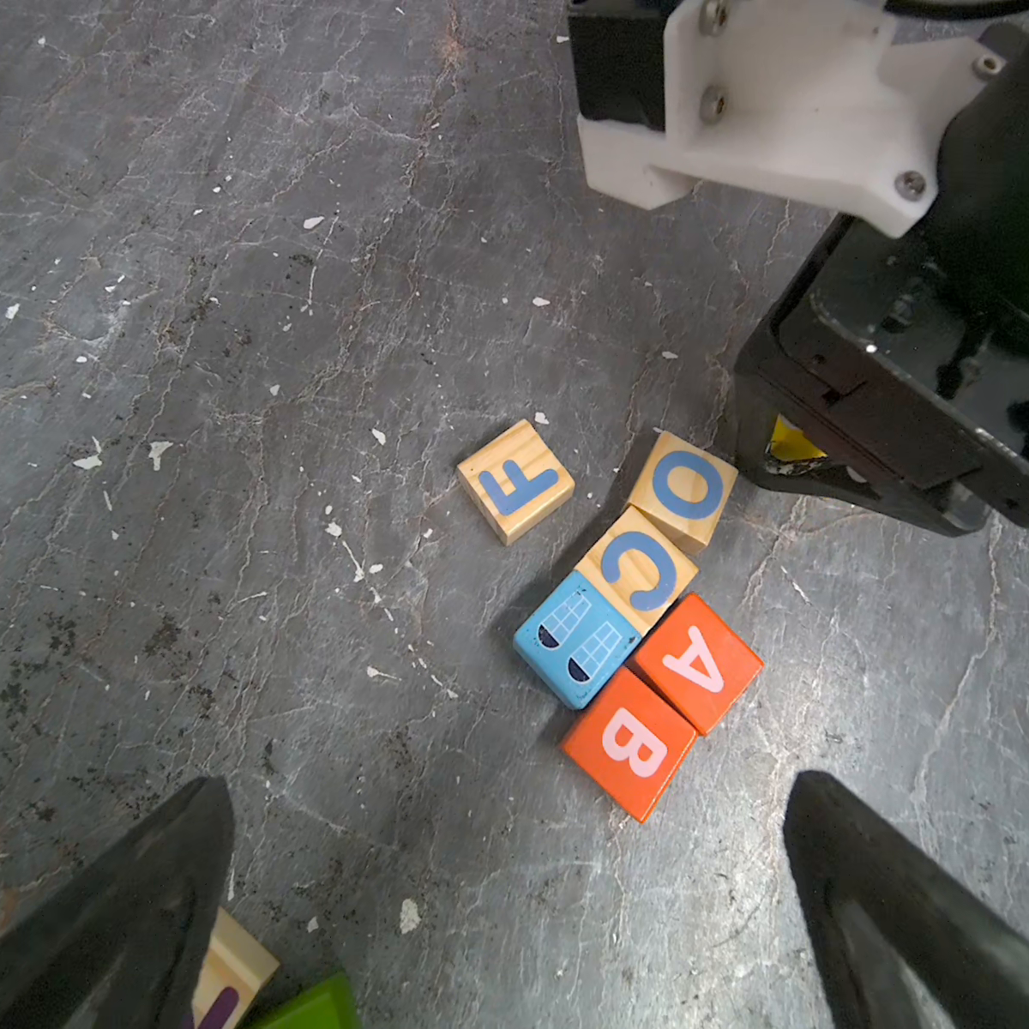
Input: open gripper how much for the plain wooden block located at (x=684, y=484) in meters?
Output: 0.030 metres.
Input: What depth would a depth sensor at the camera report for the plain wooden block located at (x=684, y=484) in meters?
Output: 0.199 metres.
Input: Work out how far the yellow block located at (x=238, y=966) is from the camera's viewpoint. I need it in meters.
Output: 0.149 metres.
